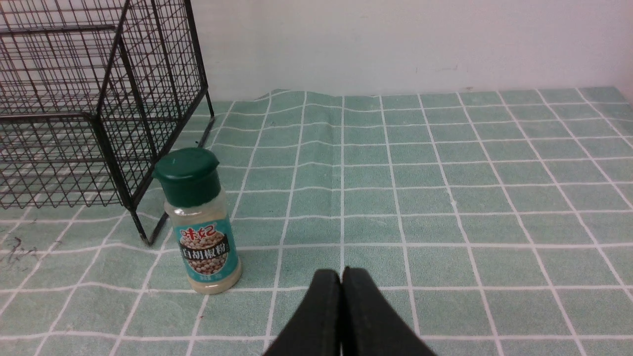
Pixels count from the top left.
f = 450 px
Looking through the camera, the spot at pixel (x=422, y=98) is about fifty-seven centimetres away.
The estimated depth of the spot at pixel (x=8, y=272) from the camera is thirty-five centimetres.
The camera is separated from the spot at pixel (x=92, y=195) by forty-three centimetres.
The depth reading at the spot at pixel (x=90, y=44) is fifty-four centimetres.
